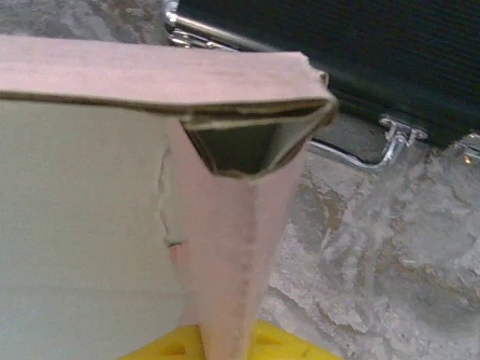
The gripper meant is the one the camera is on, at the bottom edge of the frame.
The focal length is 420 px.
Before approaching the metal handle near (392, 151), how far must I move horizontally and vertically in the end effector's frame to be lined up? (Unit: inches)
Right: 5.2 in and down: 1.5 in
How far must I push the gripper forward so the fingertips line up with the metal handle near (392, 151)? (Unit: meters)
0.223 m
